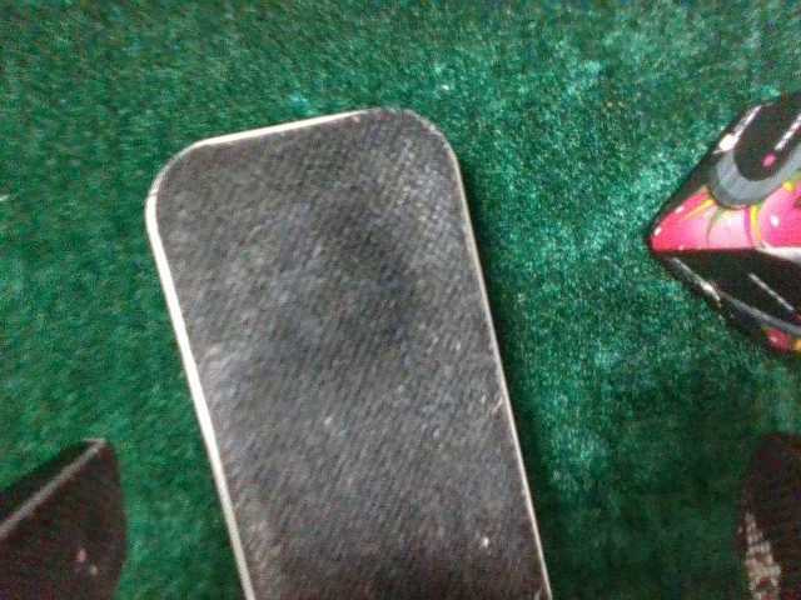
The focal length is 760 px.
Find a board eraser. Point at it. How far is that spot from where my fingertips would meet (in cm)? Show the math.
Where the fingertips would meet: pixel (428, 489), depth ≈ 12.4 cm
Board eraser: pixel (313, 240), depth ≈ 13.1 cm
Forward = object depth − fingertip depth = 13.1 − 12.4 = 0.7 cm
Right of the fingertips ≈ -2.0 cm
Down from the fingertips ≈ -4.1 cm
Total distance = √(forward² + right² + down²) = √(0.7² + (-2.0)² + (-4.1)²) = 4.6 cm
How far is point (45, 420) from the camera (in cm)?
15.9
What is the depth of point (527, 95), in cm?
16.8
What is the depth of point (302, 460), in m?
0.13
